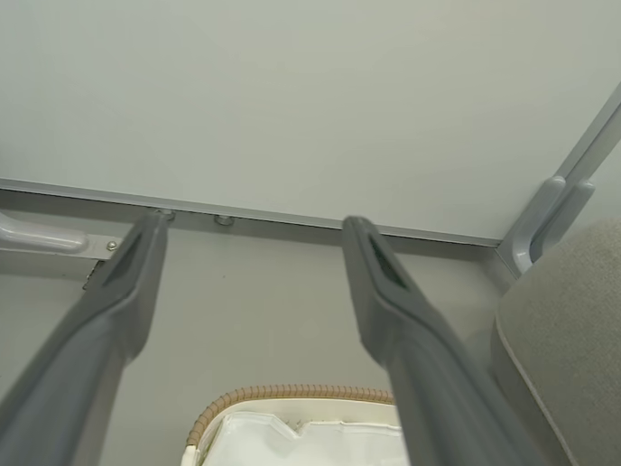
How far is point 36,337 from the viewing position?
53.6 centimetres

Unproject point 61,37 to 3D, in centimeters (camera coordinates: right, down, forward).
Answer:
(-31.1, -24.8, 49.5)

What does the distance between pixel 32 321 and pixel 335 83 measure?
537 mm

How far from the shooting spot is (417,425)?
0.246 feet

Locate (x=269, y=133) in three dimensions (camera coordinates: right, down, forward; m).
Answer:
(-0.060, -0.152, 0.653)

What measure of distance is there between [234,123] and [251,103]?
0.040m

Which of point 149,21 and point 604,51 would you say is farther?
point 604,51

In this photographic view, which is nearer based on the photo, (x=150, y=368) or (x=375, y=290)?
(x=375, y=290)

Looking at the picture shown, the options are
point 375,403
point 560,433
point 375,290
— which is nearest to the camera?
point 375,290

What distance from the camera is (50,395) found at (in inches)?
2.43

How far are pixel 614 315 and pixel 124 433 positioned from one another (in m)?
0.556

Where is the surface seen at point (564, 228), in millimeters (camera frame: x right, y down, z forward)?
(478, -10, 897)

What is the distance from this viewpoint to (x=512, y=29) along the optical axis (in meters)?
0.623

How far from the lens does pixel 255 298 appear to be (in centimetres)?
70.7

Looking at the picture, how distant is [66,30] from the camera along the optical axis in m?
0.491

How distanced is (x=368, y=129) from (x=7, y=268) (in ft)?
1.924

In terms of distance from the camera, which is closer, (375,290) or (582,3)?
(375,290)

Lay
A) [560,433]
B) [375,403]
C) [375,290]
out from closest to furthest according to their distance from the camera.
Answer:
[375,290], [375,403], [560,433]

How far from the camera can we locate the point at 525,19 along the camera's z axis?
2.024 ft

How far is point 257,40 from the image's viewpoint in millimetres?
555

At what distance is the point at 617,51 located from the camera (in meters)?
0.682

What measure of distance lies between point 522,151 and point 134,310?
0.807 meters
